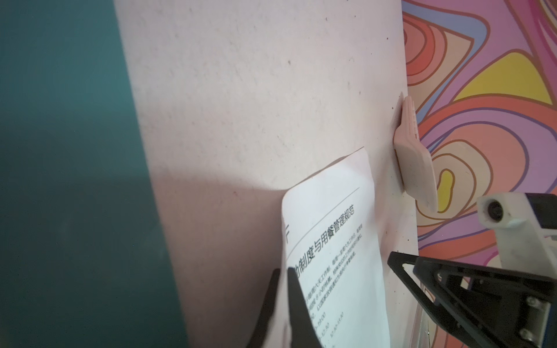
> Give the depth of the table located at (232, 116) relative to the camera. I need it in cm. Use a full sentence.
Along the camera's viewing axis, the table located at (232, 116) is 8.3 centimetres out.
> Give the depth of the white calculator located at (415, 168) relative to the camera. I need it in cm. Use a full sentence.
Along the camera's viewing axis, the white calculator located at (415, 168) is 26.8 centimetres out.
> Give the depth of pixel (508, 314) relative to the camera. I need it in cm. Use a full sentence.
Along the camera's viewing axis, pixel (508, 314) is 14.1 centimetres out.
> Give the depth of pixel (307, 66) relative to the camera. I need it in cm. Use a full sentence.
Along the camera's viewing axis, pixel (307, 66) is 12.4 centimetres out.
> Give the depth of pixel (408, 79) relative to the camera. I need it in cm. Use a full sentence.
Along the camera's viewing axis, pixel (408, 79) is 41.3 centimetres out.
